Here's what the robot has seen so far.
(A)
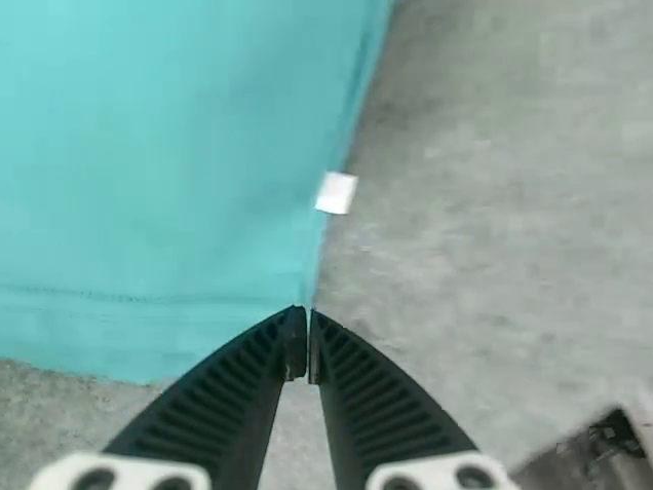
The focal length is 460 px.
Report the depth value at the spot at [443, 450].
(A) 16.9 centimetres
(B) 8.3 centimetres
B
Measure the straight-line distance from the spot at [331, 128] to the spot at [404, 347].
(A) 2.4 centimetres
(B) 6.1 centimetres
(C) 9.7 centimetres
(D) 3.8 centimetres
C
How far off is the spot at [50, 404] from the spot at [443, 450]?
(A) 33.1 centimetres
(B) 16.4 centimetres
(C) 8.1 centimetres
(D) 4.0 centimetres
B
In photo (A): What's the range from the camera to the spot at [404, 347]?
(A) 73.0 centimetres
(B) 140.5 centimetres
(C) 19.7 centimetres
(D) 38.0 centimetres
C
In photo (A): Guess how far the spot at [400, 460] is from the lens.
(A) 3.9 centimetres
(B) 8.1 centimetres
B
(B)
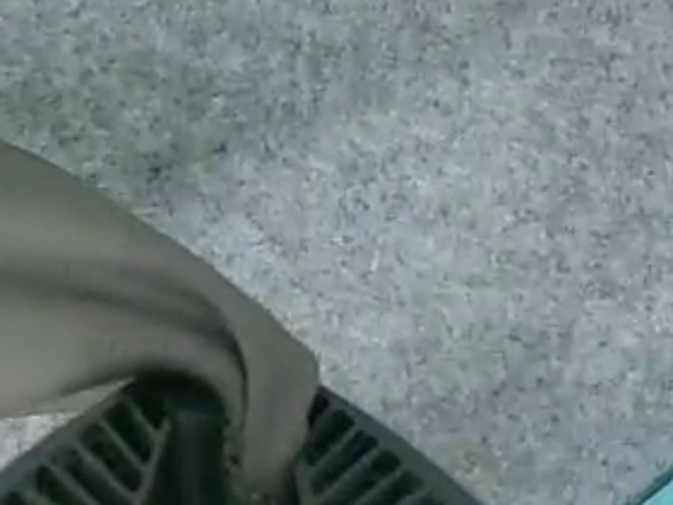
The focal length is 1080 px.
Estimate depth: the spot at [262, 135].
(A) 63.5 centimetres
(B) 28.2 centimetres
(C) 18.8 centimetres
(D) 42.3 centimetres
B
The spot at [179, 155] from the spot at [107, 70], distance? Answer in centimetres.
2.8 centimetres
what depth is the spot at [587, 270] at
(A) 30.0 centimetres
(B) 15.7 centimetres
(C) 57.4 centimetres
A
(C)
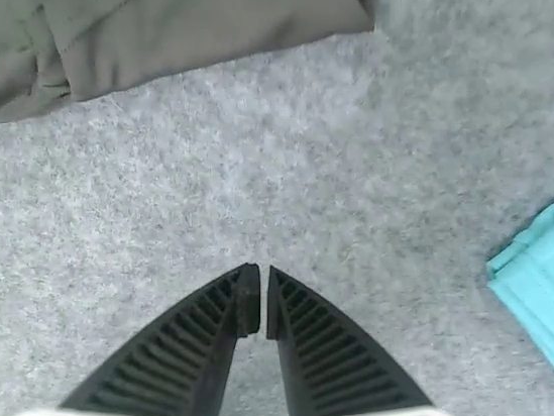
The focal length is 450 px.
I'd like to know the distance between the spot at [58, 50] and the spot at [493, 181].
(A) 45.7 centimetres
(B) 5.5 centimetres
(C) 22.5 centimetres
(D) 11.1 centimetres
C
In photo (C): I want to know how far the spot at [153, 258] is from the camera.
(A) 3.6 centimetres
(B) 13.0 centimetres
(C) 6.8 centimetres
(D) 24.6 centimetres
D
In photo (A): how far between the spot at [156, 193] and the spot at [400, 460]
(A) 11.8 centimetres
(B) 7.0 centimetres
A
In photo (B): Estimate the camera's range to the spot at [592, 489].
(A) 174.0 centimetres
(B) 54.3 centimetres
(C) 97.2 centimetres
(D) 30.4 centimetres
D
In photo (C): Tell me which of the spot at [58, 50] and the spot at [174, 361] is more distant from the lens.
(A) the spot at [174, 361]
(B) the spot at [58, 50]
B
